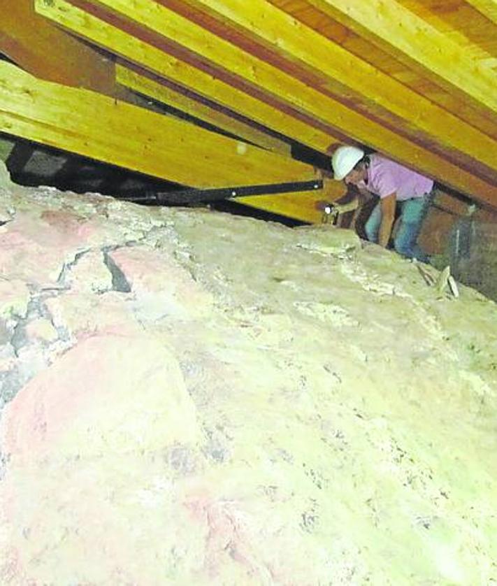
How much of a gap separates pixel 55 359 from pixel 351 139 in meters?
2.41

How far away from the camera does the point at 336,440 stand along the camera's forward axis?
1668 mm

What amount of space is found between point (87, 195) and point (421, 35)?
4.17 feet

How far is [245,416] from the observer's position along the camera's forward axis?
1.59 metres

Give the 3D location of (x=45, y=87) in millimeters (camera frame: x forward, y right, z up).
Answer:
(3121, -879, 889)

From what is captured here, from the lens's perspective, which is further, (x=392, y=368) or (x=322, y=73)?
(x=322, y=73)

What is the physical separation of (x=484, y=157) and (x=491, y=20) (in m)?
1.08

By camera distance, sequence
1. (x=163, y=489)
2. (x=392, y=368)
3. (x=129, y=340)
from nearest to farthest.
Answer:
(x=163, y=489), (x=129, y=340), (x=392, y=368)

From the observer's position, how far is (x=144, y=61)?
3.05 m

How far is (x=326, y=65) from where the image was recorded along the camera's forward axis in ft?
8.05

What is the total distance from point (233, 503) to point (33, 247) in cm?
102

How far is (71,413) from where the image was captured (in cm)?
146

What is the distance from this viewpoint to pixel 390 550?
1.42 meters

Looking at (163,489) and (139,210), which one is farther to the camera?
(139,210)

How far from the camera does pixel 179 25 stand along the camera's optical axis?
2.58 metres

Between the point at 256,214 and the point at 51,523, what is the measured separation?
3.78 meters

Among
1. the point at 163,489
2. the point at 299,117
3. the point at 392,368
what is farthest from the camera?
the point at 299,117

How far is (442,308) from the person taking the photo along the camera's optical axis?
2590 mm

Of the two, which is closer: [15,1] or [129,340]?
[129,340]

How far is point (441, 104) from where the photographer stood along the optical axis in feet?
9.04

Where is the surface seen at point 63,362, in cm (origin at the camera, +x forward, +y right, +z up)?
(158, -40, -15)

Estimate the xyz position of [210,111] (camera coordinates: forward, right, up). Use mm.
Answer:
(3850, -201, 966)

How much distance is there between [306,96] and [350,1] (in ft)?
2.98
